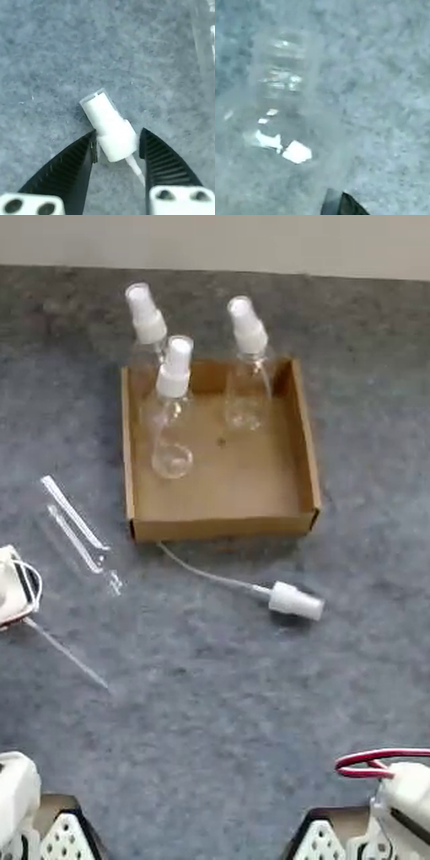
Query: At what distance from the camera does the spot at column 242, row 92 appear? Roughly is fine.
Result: around 12 centimeters
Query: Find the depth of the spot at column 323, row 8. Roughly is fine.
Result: around 11 centimeters
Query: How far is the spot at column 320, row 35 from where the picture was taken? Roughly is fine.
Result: around 11 centimeters
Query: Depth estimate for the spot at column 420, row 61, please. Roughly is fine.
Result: around 12 centimeters
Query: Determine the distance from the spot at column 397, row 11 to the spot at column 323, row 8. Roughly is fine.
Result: around 2 centimeters
